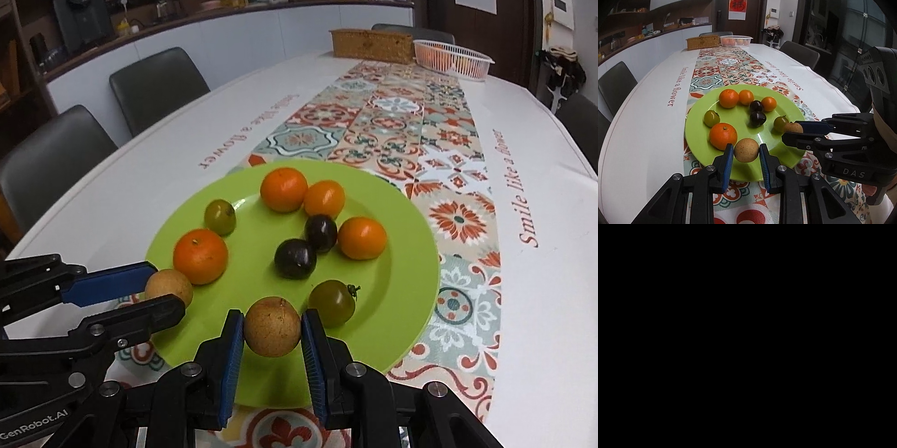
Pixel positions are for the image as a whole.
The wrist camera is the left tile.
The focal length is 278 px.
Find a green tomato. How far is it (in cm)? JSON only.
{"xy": [332, 304], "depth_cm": 15.1}
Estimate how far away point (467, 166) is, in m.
0.259
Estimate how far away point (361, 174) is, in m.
0.234
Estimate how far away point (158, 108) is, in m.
0.867
